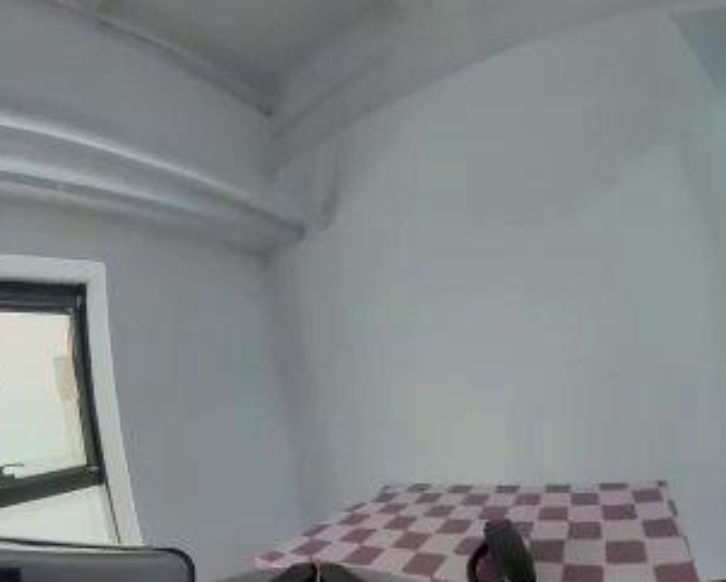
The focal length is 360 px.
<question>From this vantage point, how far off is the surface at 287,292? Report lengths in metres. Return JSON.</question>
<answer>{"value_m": 2.147}</answer>
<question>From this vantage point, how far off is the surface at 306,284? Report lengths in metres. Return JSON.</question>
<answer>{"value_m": 2.074}</answer>
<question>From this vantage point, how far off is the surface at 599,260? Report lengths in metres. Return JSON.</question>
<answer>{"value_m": 1.368}</answer>
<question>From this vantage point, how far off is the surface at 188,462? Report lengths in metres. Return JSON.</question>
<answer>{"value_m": 1.359}</answer>
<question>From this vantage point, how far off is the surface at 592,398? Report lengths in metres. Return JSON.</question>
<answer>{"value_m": 1.292}</answer>
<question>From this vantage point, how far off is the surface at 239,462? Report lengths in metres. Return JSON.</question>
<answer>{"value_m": 1.591}</answer>
